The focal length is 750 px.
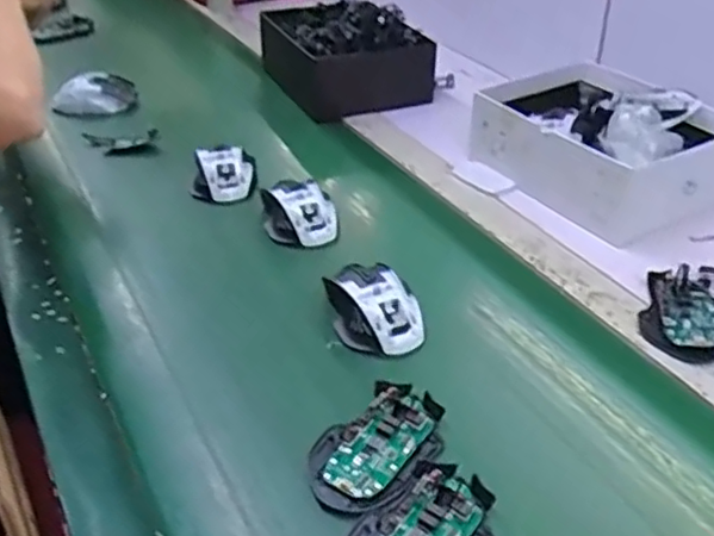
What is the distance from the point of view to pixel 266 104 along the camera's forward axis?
3.398 ft

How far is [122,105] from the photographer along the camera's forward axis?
3.380 ft

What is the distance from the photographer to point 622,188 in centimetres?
72.9

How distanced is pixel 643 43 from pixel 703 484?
615 mm

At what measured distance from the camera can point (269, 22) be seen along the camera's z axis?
1.090m

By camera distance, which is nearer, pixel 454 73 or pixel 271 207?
pixel 271 207

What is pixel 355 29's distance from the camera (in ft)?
3.287

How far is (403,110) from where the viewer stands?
3.407 ft

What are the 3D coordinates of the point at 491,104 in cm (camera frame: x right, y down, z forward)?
(15.2, -18.5, 84.4)

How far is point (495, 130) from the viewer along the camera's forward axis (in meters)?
0.853

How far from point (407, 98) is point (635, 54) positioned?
0.300m

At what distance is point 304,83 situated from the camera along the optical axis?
3.257 feet

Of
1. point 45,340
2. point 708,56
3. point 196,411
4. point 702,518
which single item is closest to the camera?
point 702,518

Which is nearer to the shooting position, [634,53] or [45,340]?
[45,340]

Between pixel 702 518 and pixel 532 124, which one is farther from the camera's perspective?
pixel 532 124

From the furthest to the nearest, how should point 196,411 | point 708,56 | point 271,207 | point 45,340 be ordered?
1. point 708,56
2. point 271,207
3. point 45,340
4. point 196,411

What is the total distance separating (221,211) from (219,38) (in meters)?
0.595

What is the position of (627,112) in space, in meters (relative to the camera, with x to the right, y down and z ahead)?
(0.275, -0.158, 0.759)

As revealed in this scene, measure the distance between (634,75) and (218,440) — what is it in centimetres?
70.9

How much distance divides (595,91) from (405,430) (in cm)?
55.6

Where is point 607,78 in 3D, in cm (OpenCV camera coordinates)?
(31.5, -23.9, 94.0)

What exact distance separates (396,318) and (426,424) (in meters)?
0.110

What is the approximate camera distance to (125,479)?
1.694 ft
